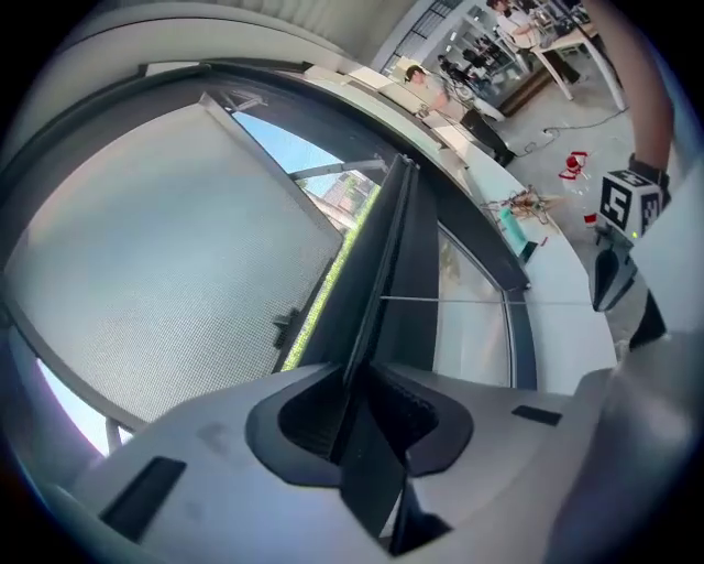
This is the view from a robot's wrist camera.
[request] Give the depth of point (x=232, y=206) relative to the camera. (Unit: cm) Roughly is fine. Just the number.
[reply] 38
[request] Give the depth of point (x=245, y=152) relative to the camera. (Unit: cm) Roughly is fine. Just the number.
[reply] 41
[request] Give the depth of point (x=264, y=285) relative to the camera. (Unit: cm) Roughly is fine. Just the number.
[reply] 42
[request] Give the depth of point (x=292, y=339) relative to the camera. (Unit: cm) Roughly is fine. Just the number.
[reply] 43
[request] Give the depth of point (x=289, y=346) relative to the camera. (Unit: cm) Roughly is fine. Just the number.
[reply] 42
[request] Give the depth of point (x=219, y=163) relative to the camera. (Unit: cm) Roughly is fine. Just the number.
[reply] 35
